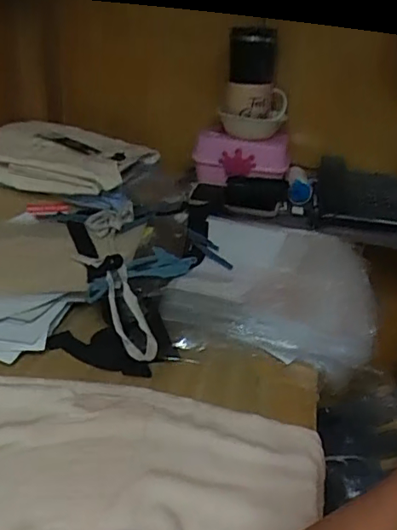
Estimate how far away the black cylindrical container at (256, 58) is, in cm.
94.5
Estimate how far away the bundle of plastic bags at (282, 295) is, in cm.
76.4
